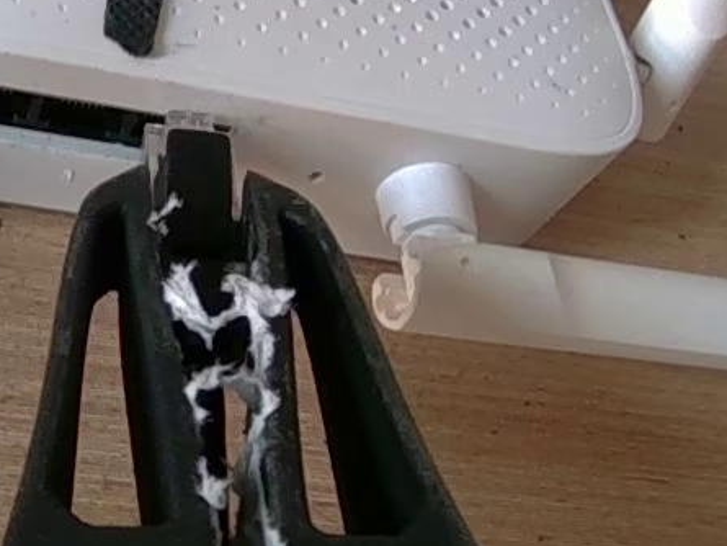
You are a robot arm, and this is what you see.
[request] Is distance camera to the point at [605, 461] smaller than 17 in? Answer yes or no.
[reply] Yes.
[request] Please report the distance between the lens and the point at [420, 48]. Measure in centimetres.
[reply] Somewhere near 16.6 cm.
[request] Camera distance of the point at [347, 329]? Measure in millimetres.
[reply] 105 mm, roughly.
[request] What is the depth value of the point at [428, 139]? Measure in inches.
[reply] Close to 6.3 in.
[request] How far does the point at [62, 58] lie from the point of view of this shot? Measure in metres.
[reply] About 0.135 m from the camera.
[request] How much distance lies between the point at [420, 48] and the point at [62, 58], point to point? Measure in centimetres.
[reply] Estimated: 5.7 cm.
